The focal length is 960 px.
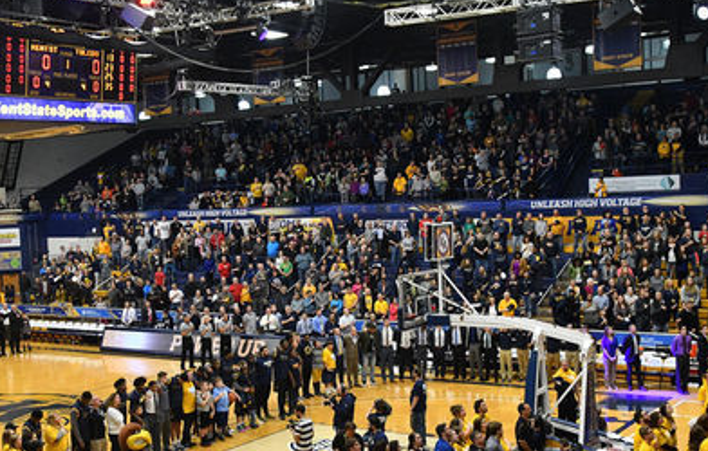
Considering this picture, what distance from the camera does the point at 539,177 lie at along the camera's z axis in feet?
93.3

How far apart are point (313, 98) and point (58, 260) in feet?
40.3

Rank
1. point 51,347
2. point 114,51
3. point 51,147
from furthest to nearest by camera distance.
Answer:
point 51,147 > point 51,347 > point 114,51

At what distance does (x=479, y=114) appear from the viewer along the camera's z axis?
108ft

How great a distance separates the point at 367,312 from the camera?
24662mm

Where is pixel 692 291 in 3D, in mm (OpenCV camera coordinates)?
(7644, 1489, 21480)

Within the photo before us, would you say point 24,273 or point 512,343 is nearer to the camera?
point 512,343

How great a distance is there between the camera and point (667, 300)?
70.6 ft

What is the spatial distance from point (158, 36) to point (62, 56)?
8693mm

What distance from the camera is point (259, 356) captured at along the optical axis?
18.4 meters

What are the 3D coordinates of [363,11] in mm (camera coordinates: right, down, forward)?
(311, -6530, 29746)

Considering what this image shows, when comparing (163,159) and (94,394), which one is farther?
(163,159)

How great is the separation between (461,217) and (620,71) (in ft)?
20.1

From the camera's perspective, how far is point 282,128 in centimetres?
3724

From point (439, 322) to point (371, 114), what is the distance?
69.1 ft

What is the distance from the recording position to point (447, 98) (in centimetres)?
3392

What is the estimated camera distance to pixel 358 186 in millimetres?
31503

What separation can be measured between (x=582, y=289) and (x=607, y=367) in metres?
3.66

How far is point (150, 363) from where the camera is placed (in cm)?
2556

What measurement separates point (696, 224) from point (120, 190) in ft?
74.2

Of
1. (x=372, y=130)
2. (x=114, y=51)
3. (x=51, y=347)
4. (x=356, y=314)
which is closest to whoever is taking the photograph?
(x=114, y=51)

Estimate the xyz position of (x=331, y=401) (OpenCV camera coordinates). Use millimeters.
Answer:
(-342, 2673, 14449)

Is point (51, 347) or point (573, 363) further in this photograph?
point (51, 347)
